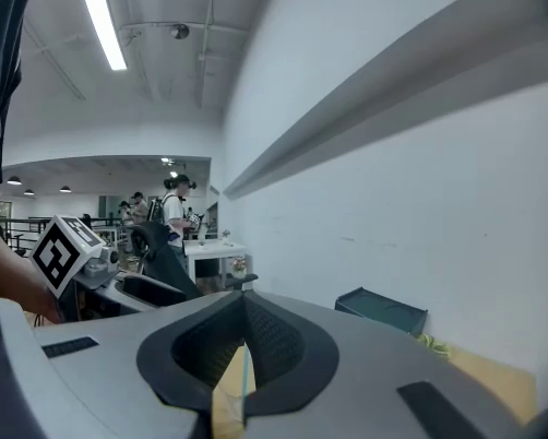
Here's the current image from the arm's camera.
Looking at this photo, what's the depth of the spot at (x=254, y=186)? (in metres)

approximately 1.62 m

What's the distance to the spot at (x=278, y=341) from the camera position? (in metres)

approximately 0.07 m

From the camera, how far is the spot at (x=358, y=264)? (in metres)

approximately 0.60 m

